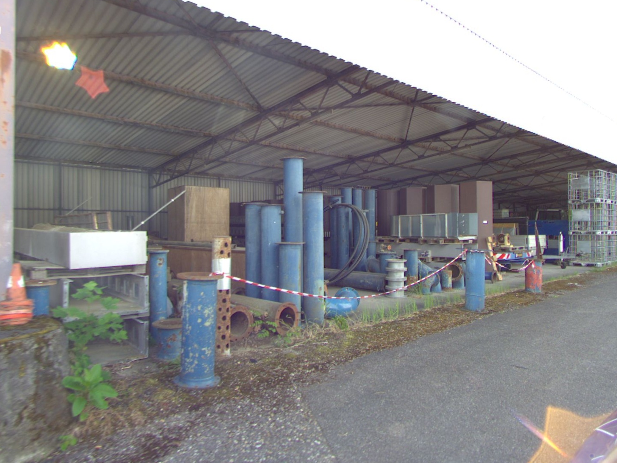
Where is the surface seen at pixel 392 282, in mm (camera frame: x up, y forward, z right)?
(-1016, 9045, 1716)

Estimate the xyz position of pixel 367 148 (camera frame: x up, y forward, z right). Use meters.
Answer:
(3.61, 19.32, 2.63)

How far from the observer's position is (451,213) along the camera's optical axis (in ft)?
37.3

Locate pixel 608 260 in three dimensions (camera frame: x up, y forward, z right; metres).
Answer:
(-0.97, 16.18, 10.59)

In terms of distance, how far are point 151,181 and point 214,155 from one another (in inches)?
136

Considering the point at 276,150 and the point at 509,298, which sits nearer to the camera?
the point at 509,298

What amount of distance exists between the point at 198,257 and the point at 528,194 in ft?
142

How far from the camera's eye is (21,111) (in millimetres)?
11284

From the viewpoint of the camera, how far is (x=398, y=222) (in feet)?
42.1

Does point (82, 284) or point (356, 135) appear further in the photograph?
point (356, 135)

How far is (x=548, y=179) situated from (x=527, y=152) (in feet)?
44.8

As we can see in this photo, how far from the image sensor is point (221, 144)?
54.1ft

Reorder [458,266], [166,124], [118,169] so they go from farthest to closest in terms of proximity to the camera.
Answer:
[118,169] > [166,124] > [458,266]

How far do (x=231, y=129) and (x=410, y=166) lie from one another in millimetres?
12958

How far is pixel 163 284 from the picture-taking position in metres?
8.43

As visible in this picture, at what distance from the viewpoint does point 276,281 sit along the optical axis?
6.42 meters

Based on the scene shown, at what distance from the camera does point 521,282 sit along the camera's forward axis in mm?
10788

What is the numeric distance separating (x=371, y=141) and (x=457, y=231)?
313 inches

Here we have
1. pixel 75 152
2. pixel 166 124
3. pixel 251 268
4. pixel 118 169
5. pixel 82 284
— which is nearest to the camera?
pixel 82 284

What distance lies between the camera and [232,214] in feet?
68.3

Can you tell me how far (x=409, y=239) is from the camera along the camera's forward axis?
42.2ft

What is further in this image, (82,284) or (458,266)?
(458,266)

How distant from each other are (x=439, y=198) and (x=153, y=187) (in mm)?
12534
